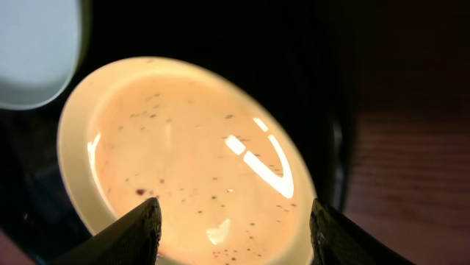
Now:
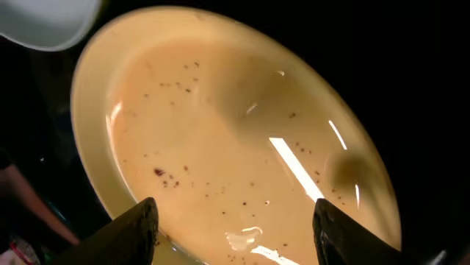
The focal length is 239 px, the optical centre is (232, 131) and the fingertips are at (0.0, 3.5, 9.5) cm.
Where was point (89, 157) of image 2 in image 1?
[77, 194]
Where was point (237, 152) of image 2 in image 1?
[199, 157]
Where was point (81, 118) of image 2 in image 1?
[66, 157]
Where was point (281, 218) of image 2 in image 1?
[244, 204]
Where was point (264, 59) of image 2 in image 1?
[199, 81]
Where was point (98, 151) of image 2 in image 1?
[84, 187]
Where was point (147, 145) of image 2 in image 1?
[127, 170]
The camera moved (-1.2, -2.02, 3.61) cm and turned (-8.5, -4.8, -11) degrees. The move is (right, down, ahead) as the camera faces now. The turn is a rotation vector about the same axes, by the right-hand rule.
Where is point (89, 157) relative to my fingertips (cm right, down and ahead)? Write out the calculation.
Same point in image 1: (77, 194)
Lens distortion: small
With the camera's turn undone = (77, 194) rotated by (8.5, 4.8, 11) degrees = (101, 129)
Parallax in y = 129 - 157 = -28 px
Pixels from centre = 129 - 131 = -2 px
Depth = (focal length · move down - pixels from centre · move ahead) / parallax = (239 · (-2.02) - (-2) · 3.61) / (-28) = (-482.78 - (-7.22)) / (-28) = -475.56 / (-28) = 17.0 cm
Right of the camera = (x - centre x) · depth / focal length = (89 - 232) · 17.0 / 239 = -10.2 cm
Down from the camera = (y - centre y) · depth / focal length = (157 - 131) · 17.0 / 239 = 1.8 cm
Offset = (right, down, depth) - fingertips = (-10.2, 1.8, 17.0) - (0.0, 3.5, 9.5) = (-10.2, -1.7, 7.5) cm
Between the fingers? no
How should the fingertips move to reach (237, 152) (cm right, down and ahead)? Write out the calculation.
Same point in image 1: (199, 157)
Lens distortion: small
With the camera's turn undone = (199, 157) rotated by (8.5, 4.8, 11) degrees = (218, 117)
Parallax in y = 117 - 152 = -35 px
Pixels from centre = 117 - 131 = -14 px
Depth = (focal length · move down - pixels from centre · move ahead) / parallax = (239 · (-2.02) - (-14) · 3.61) / (-35) = (-482.78 - (-50.54)) / (-35) = -432.24 / (-35) = 12.3 cm
Right of the camera = (x - centre x) · depth / focal length = (237 - 232) · 12.3 / 239 = 0.3 cm
Down from the camera = (y - centre y) · depth / focal length = (152 - 131) · 12.3 / 239 = 1.1 cm
Offset = (right, down, depth) - fingertips = (0.3, 1.1, 12.3) - (0.0, 3.5, 9.5) = (0.3, -2.4, 2.8) cm
Between the fingers? no
